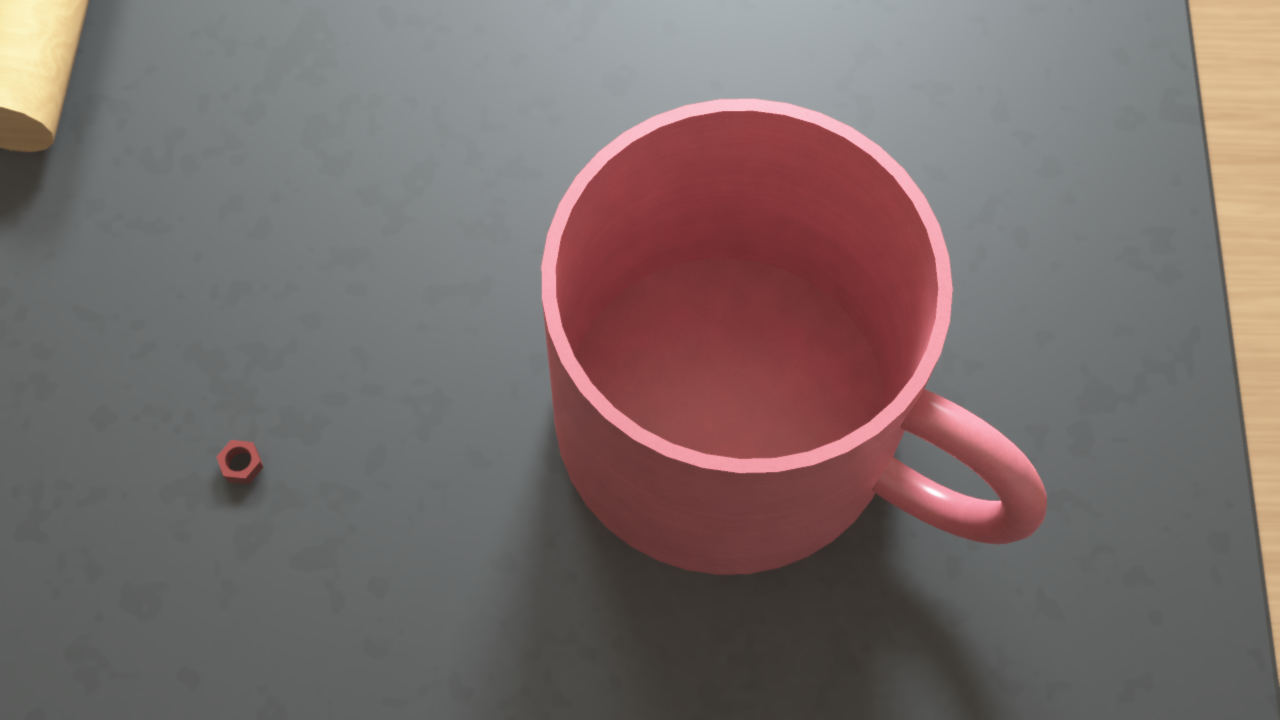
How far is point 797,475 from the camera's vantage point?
1.165ft

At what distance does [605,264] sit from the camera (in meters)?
0.423

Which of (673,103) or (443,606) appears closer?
(443,606)

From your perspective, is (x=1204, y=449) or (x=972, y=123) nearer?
(x=1204, y=449)

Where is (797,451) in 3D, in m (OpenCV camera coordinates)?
(0.040, 0.023, 0.433)

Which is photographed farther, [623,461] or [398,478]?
[398,478]

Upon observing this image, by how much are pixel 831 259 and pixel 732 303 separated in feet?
0.102

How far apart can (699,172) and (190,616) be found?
0.542 ft

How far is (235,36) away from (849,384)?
7.82 inches

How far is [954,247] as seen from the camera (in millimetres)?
459

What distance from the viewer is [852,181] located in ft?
1.288

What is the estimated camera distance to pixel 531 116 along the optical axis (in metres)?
0.473

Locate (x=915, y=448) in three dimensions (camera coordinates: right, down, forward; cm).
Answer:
(7.1, 2.3, 43.8)

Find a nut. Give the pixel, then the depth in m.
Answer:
(232, 452), 0.432 m

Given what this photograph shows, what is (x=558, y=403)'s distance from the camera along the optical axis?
0.395m

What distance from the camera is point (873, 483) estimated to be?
1.331ft

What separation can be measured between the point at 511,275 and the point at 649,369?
47 mm

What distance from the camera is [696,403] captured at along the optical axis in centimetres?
43.7
